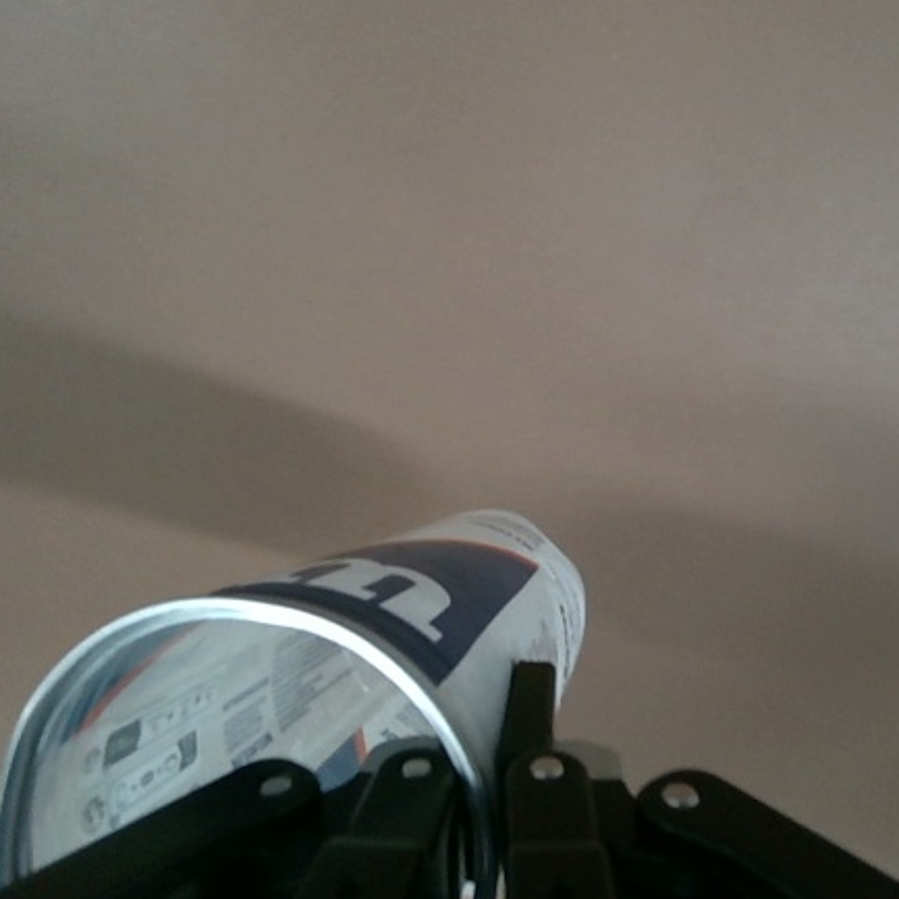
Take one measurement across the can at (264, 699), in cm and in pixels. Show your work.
Physical size ≈ 8.2 cm
Edges: (40, 685), (500, 715)
Size in the image = √((500 - 40)² + (715 - 685)²) = 461 px
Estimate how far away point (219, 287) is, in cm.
38.5
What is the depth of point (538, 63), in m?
0.380
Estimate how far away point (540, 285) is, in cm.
40.8
